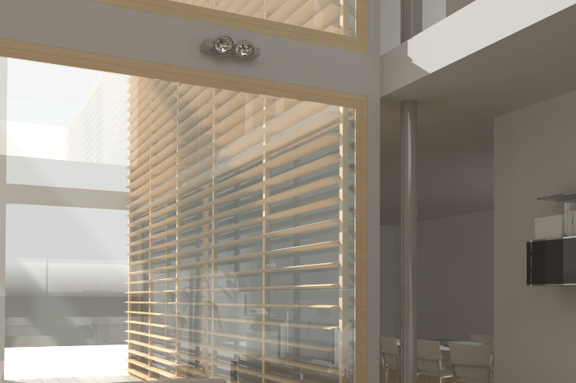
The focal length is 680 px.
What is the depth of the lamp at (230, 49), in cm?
429.7
